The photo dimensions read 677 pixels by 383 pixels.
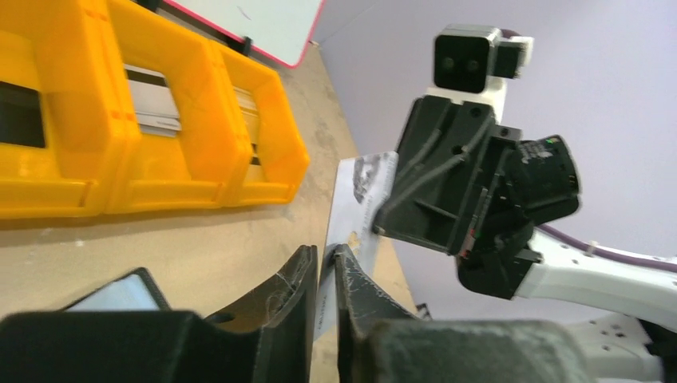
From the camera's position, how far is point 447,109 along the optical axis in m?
0.233

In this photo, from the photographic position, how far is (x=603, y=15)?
2.025 ft

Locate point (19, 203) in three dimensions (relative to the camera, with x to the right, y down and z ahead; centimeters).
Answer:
(-20.3, 0.6, 21.2)

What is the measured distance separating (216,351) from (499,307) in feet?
2.562

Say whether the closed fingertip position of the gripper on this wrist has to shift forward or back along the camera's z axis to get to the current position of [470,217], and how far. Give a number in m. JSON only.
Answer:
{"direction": "forward", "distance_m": 0.074}

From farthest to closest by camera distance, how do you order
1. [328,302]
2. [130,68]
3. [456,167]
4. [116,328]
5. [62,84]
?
[130,68] → [62,84] → [456,167] → [328,302] → [116,328]

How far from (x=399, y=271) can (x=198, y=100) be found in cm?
56.2

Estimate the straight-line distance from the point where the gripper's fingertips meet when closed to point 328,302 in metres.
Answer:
0.023

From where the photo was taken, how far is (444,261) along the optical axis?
2.490 ft

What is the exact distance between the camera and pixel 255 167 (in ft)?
1.516

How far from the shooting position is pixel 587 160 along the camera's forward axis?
0.627m

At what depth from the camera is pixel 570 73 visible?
0.641m

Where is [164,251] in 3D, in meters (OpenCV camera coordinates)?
(-0.167, 0.053, 0.317)

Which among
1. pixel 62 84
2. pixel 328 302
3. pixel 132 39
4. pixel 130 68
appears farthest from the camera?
pixel 130 68

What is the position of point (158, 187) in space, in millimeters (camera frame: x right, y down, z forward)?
(-157, -6, 290)

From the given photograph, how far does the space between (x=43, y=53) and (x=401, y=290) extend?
2.194 feet

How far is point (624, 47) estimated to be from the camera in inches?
23.67

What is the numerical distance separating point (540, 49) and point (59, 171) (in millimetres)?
776

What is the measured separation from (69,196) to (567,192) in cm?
37.2

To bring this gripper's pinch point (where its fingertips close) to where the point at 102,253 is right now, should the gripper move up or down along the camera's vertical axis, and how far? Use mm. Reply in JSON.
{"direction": "down", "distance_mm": 22}

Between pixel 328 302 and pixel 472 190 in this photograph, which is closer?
pixel 328 302

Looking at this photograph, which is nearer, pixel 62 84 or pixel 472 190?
pixel 472 190

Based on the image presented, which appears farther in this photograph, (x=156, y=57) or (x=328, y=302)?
(x=156, y=57)

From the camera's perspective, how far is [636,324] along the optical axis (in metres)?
0.382

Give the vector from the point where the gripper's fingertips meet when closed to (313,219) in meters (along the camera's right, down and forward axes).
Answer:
(-0.041, 0.014, 0.407)

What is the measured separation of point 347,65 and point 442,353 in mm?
924

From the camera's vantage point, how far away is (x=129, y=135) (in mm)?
244
